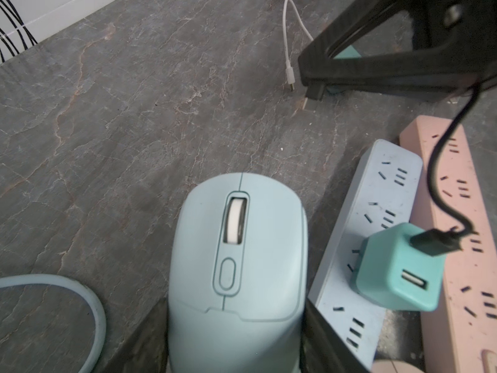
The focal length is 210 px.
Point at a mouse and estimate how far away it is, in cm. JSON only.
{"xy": [236, 293], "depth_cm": 7.3}
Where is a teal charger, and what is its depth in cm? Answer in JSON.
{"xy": [398, 276], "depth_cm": 11.2}
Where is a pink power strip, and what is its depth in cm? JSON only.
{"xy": [468, 332], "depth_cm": 14.1}
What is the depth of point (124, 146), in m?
0.23
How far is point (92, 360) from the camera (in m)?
0.15
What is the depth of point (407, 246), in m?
0.12
